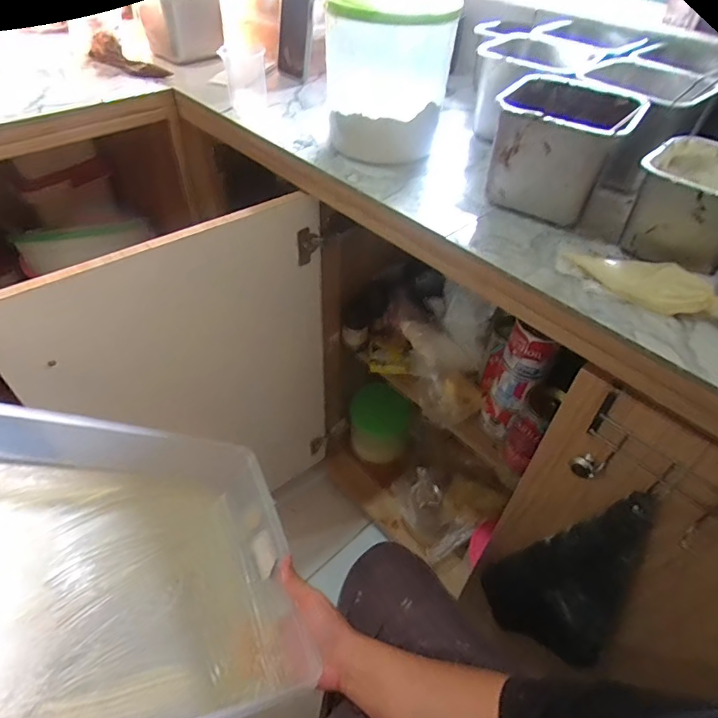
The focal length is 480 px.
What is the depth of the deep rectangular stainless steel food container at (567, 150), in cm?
55.6
